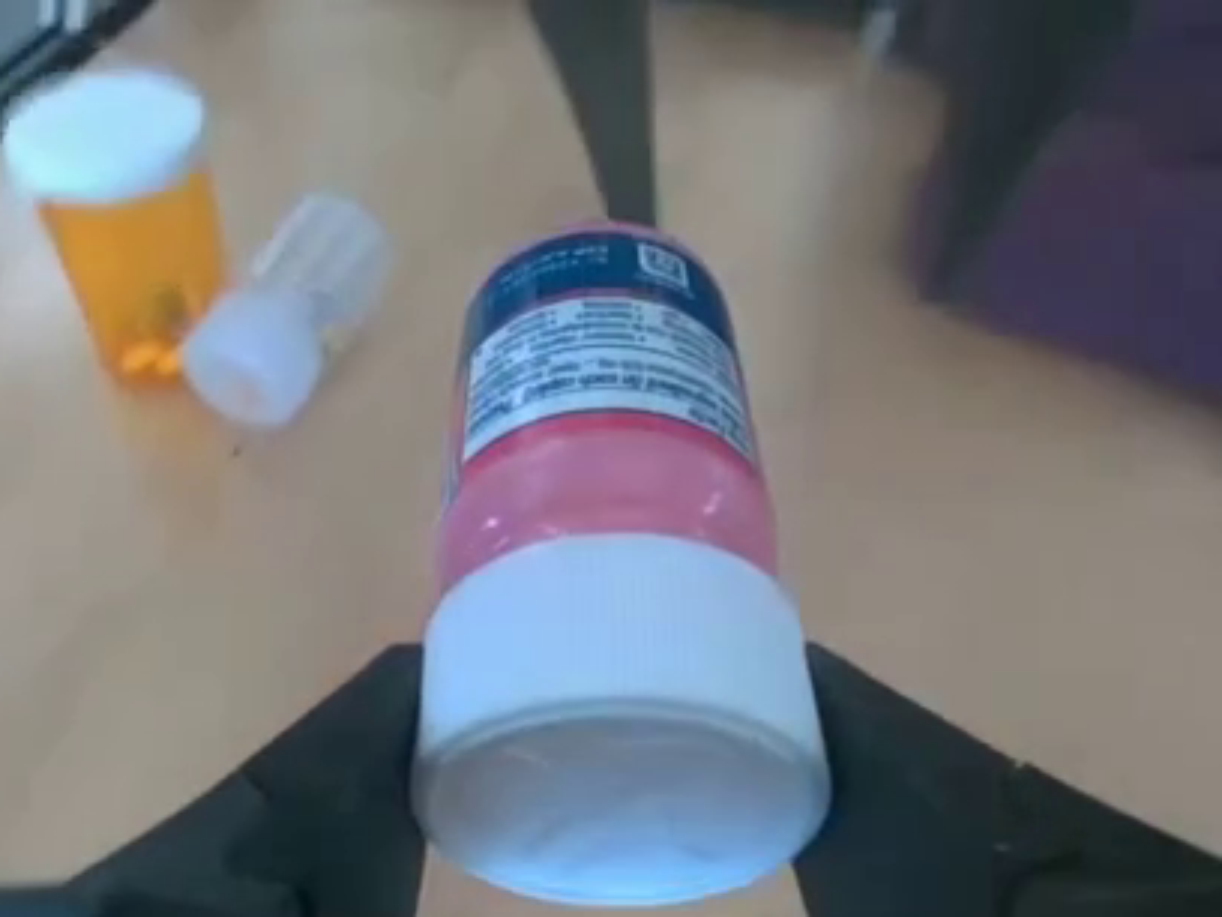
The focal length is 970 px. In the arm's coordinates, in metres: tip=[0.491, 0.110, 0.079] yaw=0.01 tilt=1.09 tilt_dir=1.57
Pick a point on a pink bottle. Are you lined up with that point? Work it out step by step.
Pink bottle: at (600, 451)
Going straight down, the gripper lands at: (602, 704)
Gap right in the image ≈ -0.002 m
Gap up in the image ≈ 0.014 m
Image right, in the arm's axes = (cos(yaw), sin(yaw)) = (cos(0.01), sin(0.01)) = (1.000, 0.010)
Image up, in the arm's axes = (-sin(yaw), cos(yaw)) = (-0.010, 1.000)
Move = gap right × image right + gap up × image up = -0.002 × (1.000, 0.010) + 0.014 × (-0.010, 1.000) = (-0.002, 0.014) m
Target = tip + move = (0.491, 0.110) + (-0.002, 0.014) = (0.489, 0.124) m
Length of the move = √((-0.002)² + 0.014²) = 0.014 m
Lined up (within 0.02 m)? 0.014 < 0.02, so yes
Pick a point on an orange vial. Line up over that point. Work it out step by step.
Orange vial: at (118, 220)
Going straight down, the gripper lands at: (602, 704)
Gap right in the image ≈ -0.099 m
Gap up in the image ≈ 0.140 m
Image right, in the arm's axes = (cos(yaw), sin(yaw)) = (cos(0.01), sin(0.01)) = (1.000, 0.010)
Image up, in the arm's axes = (-sin(yaw), cos(yaw)) = (-0.010, 1.000)
Move = gap right × image right + gap up × image up = -0.099 × (1.000, 0.010) + 0.140 × (-0.010, 1.000) = (-0.100, 0.139) m
Target = tip + move = (0.491, 0.110) + (-0.100, 0.139) = (0.391, 0.249) m
Length of the move = √((-0.100)² + 0.139²) = 0.171 m
Lined up already (within 0.02 m)? 0.171 ≥ 0.02, so no
